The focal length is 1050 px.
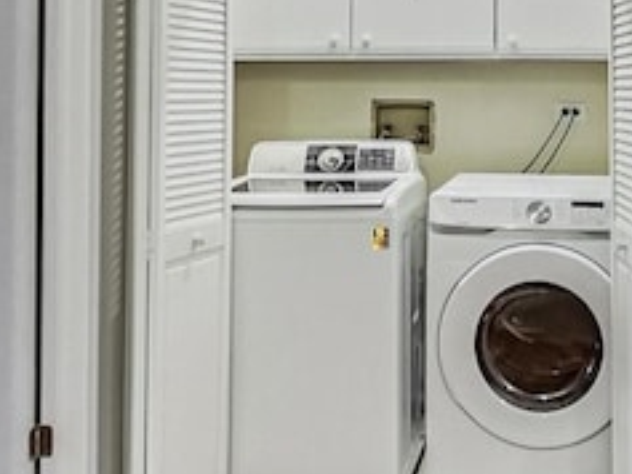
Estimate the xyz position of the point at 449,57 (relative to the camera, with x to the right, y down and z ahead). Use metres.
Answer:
(0.48, -0.65, 3.70)

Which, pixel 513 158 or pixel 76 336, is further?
pixel 513 158

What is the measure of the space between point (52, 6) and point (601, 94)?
2067 millimetres

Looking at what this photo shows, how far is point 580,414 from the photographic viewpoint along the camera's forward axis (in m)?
3.07

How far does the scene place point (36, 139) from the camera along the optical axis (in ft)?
9.14

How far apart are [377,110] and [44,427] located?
179 cm

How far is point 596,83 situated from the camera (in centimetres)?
385

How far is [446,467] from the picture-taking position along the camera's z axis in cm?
321

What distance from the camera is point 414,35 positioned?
371cm

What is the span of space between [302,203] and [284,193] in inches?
13.2

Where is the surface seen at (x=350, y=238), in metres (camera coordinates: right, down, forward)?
(0.11, 0.00, 3.17)

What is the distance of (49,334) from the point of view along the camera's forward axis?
2.84 meters

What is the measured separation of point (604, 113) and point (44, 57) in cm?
209

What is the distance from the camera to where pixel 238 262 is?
322 centimetres

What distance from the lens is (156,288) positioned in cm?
282

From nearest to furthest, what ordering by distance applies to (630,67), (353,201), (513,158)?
1. (630,67)
2. (353,201)
3. (513,158)

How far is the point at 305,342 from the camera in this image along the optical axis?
3.20 m

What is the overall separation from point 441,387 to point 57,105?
138 cm

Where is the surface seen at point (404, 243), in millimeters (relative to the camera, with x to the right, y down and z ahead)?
(281, 19, 3296)

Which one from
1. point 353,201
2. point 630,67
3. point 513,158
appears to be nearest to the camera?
point 630,67

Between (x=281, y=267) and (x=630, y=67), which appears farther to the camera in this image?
(x=281, y=267)

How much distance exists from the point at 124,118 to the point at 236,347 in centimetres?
77
